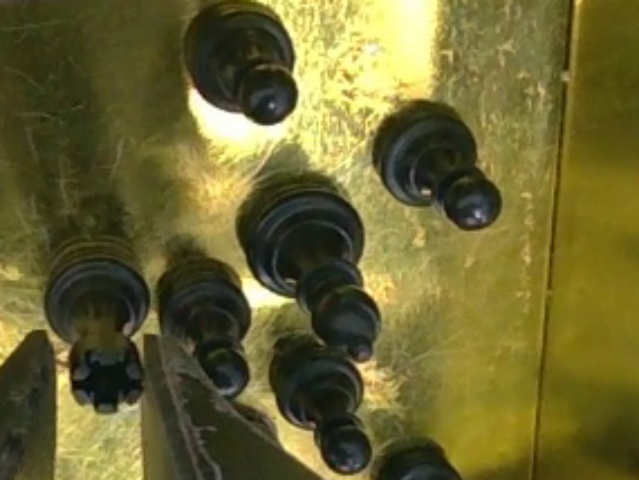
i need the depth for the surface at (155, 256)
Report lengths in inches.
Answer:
Estimated at 6.4in.
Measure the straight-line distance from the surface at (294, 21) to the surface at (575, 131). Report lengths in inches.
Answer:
Just about 2.0in.
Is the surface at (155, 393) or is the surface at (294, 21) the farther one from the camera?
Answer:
The more distant is the surface at (294, 21).
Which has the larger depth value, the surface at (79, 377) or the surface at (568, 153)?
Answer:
The surface at (568, 153) is further.
